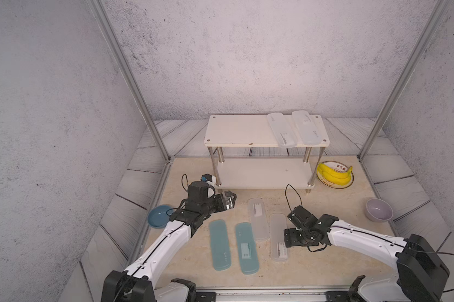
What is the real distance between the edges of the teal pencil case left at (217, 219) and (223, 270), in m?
0.223
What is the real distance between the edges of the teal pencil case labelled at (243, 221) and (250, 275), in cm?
22.8
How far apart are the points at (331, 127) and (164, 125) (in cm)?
90.4
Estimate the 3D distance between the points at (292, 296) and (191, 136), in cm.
91.7
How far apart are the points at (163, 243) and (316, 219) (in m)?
0.462
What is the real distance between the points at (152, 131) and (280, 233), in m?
0.836
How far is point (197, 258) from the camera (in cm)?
85.8
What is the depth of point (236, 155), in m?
1.270
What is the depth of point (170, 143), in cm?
120.0
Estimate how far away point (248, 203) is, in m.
1.014
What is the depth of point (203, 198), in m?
0.658
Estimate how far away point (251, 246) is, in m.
0.878
